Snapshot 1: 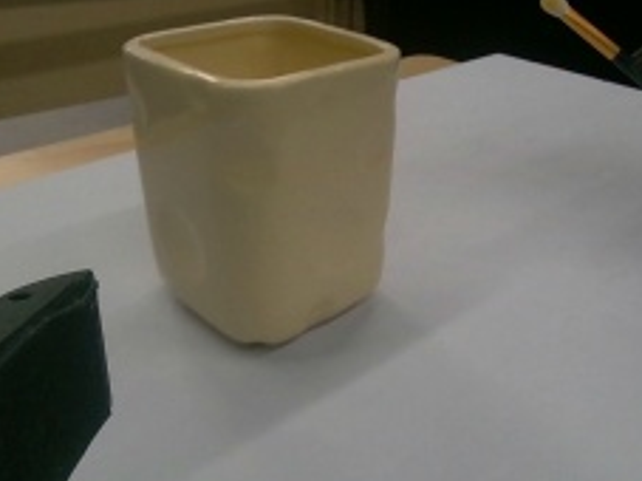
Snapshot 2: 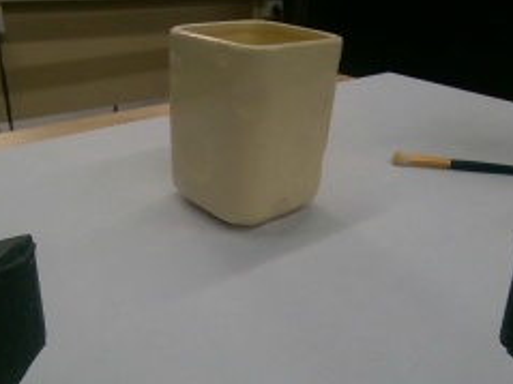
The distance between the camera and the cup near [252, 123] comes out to 25.6cm.
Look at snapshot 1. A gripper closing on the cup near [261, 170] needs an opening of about 9.9cm.
